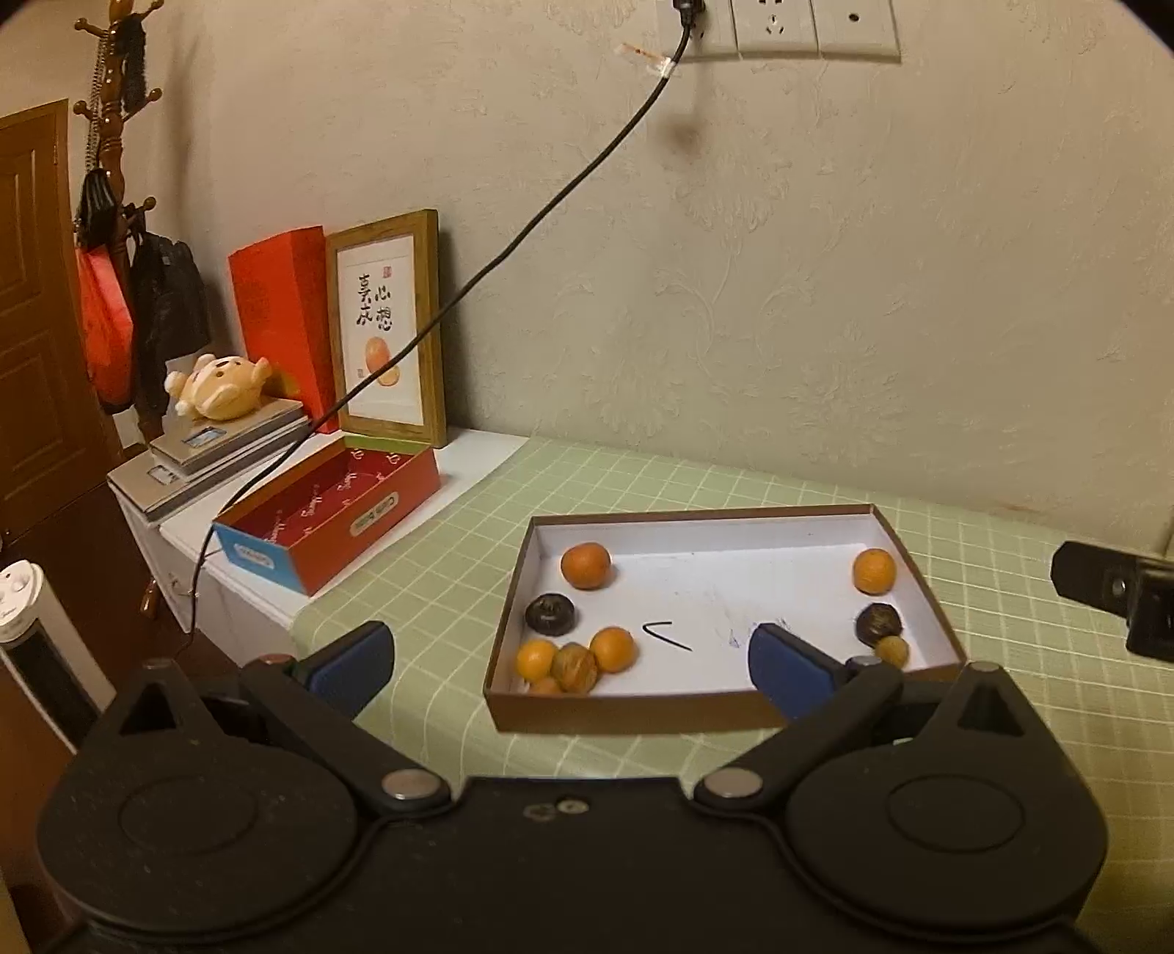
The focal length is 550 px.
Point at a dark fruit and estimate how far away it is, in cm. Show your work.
Position in the image: (552, 614)
Edges: (524, 614), (575, 614)
Span in pixels = 575 - 524 = 51 px
Real span: about 4.0 cm
Depth = focal length * real span / span in pixels = 550 * 4.0 / 51 = 43.1 cm
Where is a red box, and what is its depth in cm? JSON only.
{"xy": [279, 276], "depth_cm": 77.5}
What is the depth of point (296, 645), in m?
0.460
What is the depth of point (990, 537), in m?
0.460
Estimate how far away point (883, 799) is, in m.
0.052
